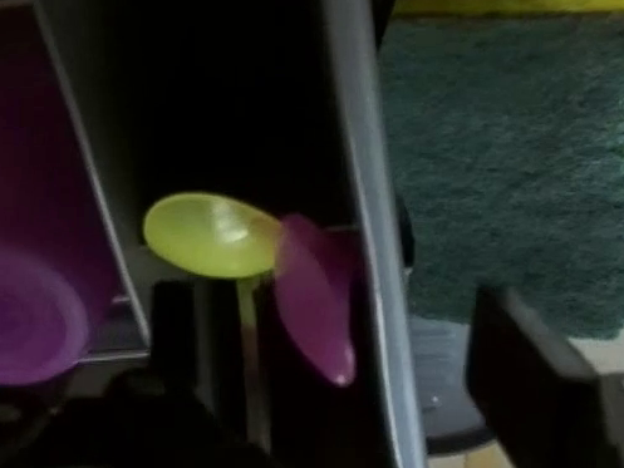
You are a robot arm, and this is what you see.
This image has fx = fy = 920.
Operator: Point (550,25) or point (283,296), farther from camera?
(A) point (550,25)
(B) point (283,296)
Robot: A
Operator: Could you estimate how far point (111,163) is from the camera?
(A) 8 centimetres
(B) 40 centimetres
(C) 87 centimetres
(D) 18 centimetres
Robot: D
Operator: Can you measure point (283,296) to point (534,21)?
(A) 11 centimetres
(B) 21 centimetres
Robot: A
